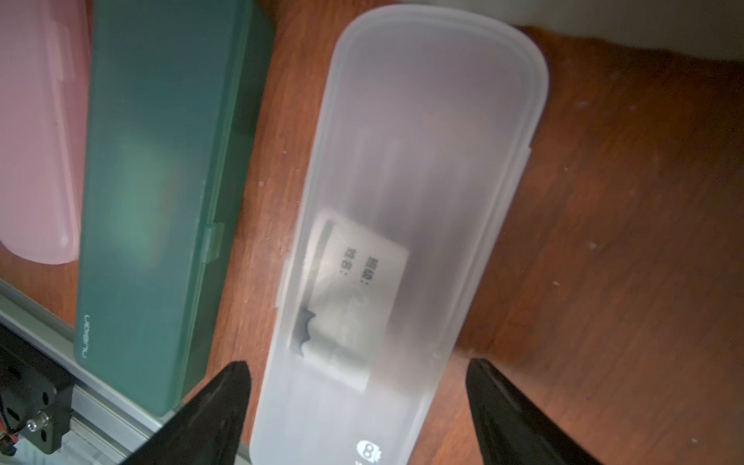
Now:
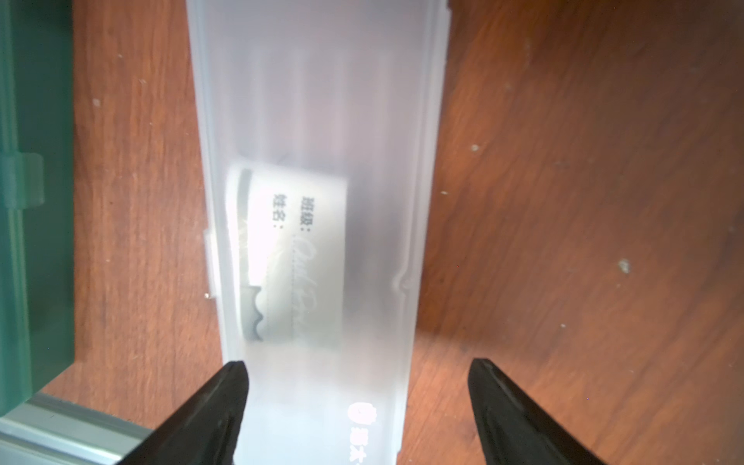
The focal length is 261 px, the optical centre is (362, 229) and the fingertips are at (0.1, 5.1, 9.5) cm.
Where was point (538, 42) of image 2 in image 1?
[670, 155]
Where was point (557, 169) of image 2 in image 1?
[688, 275]
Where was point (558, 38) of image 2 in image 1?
[691, 156]
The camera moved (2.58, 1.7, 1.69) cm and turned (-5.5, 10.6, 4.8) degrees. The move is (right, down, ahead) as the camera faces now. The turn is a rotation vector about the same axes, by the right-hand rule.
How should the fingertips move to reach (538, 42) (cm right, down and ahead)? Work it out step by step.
In image 1: (670, 155)
Lens distortion: small, but non-square pixels can throw off triangulation
Estimated depth ≈ 8.5 cm
Right of the camera ≈ 5.8 cm
Down from the camera ≈ -5.7 cm
Offset = (right, down, depth) - fingertips = (5.8, -5.7, 8.5) - (0.1, 5.1, 9.5) = (5.7, -10.8, -1.0) cm
Would closing now pinch that exact spot? no
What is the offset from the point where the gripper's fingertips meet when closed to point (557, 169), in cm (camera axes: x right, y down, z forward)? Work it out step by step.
In image 1: (688, 275)
Lens distortion: small, but non-square pixels can throw off triangulation
Estimated depth ≈ 9.7 cm
Right of the camera = (x - centre x) × depth / focal length = (557 - 362) × 9.7 / 261 = 7.2 cm
Down from the camera = (y - centre y) × depth / focal length = (169 - 229) × 9.7 / 261 = -2.2 cm
Offset = (right, down, depth) - fingertips = (7.2, -2.2, 9.7) - (0.1, 5.1, 9.5) = (7.1, -7.3, 0.2) cm
Would closing now pinch that exact spot? no
